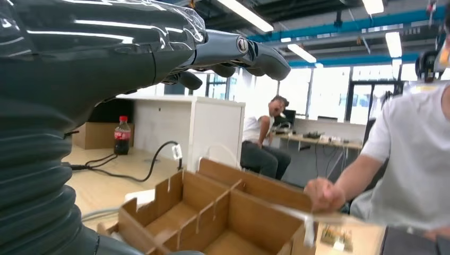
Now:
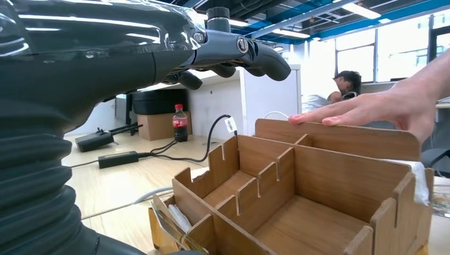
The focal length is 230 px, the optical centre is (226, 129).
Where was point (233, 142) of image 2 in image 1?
[179, 177]
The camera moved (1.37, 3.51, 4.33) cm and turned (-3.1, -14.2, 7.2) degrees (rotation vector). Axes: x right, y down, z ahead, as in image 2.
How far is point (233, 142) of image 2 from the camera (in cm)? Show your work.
Same point in image 1: (179, 177)
Lens distortion: small
Without the rotation = (179, 177) rotated by (3.1, 14.2, -7.2) degrees = (242, 165)
Shift in y = 165 - 142 = 23 px
Pixels from centre = 165 - 129 = 36 px
Depth = (focal length * move down - pixels from centre * move ahead) / shift = (230 * 3.51 - 36 * 4.33) / 23 = (807.3 - 155.88) / 23 = 651.42 / 23 = 28.3 cm
